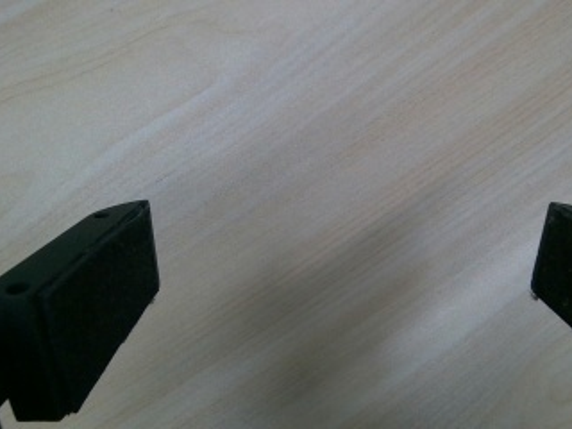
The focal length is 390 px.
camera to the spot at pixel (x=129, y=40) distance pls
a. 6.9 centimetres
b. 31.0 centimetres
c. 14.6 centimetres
c
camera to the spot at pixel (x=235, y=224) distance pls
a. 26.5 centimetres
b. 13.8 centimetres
b
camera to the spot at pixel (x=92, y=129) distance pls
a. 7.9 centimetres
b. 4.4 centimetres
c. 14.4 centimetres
c
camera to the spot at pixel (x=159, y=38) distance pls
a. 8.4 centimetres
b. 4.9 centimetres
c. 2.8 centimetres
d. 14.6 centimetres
d
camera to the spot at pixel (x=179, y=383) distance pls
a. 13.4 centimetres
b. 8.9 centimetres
a
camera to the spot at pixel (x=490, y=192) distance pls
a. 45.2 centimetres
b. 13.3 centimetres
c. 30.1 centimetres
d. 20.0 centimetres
b
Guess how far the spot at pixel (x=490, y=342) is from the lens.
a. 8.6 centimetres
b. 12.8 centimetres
b
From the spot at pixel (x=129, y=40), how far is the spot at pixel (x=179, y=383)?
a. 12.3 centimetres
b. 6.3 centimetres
a
